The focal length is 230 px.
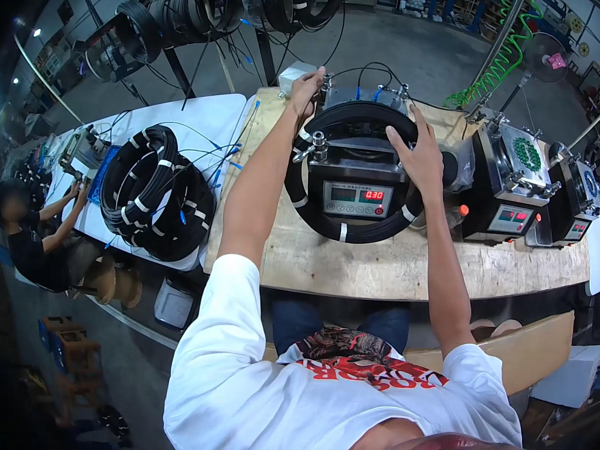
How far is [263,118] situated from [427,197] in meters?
0.67

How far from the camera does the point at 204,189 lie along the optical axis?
64.6 centimetres

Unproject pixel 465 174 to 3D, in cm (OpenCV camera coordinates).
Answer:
(43.0, -12.6, 47.7)

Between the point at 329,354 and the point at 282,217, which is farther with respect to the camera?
the point at 282,217

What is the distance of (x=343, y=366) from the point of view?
1.128ft

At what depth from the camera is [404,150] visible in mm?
345

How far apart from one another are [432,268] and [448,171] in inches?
15.52

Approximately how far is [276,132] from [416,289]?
0.53m

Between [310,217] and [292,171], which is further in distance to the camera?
[310,217]

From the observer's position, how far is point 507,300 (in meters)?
1.06

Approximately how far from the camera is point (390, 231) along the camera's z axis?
472 millimetres

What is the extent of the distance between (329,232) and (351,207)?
7.5cm

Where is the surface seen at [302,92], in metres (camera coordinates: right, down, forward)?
(0.000, -0.269, 0.414)

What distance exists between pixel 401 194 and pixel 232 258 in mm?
401

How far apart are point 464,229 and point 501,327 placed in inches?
34.72

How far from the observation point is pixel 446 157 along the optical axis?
575 mm

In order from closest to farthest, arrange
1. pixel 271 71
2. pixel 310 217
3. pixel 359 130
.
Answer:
1. pixel 359 130
2. pixel 310 217
3. pixel 271 71

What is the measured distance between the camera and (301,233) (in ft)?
2.08

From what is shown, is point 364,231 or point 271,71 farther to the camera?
point 271,71

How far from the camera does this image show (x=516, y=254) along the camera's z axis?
0.52 metres

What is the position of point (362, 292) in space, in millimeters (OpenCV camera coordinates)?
(163, 181, 576)

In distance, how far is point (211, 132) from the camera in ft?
2.63

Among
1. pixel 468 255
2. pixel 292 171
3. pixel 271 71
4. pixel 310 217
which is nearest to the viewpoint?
pixel 292 171
